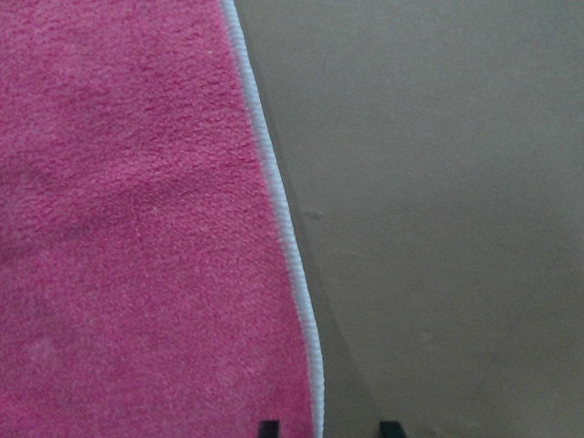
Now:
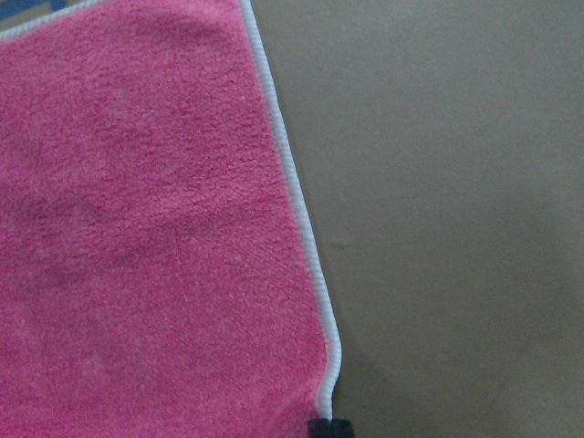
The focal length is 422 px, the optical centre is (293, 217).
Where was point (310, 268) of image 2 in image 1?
[283, 239]
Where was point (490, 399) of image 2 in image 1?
[477, 378]
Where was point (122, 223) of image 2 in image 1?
[75, 191]
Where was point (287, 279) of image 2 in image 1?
[259, 251]
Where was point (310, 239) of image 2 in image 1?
[284, 207]
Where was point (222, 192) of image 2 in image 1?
[186, 157]
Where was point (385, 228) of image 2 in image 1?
[365, 195]
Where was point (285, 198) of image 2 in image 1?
[256, 162]
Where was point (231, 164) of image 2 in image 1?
[196, 125]
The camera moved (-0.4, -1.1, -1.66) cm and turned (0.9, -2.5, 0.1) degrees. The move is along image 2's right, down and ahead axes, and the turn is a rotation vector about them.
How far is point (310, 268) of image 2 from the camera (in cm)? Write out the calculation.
Same point in image 1: (283, 239)
Lens distortion: small
Without the rotation = (283, 239) rotated by (-0.9, 2.5, -0.1) degrees = (301, 246)
Disparity in y = 246 - 268 = -22 px
Pixels from centre = 246 - 217 = 29 px
Depth = (focal length * move down - pixels from centre * move ahead) / disparity = (422 * (-1.1) - 29 * (-1.66)) / (-22) = (-464.2 - (-48.14)) / (-22) = -416.06 / (-22) = 18.9 cm
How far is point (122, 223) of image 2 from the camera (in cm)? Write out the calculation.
Same point in image 1: (75, 191)
Lens distortion: small
Without the rotation = (75, 191) rotated by (-0.9, 2.5, -0.1) degrees = (98, 198)
Disparity in y = 198 - 223 = -25 px
Pixels from centre = 198 - 217 = -19 px
Depth = (focal length * move down - pixels from centre * move ahead) / disparity = (422 * (-1.1) - (-19) * (-1.66)) / (-25) = (-464.2 - 31.54) / (-25) = -495.74 / (-25) = 19.8 cm
